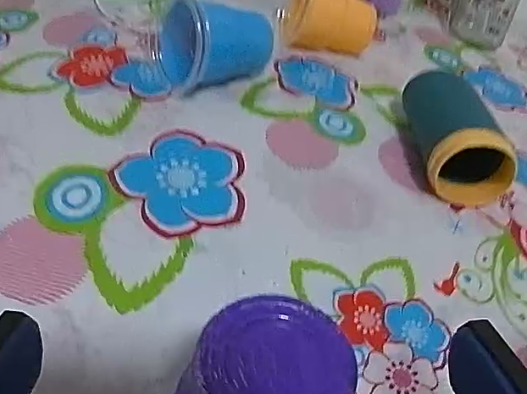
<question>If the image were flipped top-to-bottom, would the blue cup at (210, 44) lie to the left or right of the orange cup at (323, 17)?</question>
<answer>Left</answer>
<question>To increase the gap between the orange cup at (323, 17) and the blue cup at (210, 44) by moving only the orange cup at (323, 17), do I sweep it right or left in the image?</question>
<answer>Right</answer>
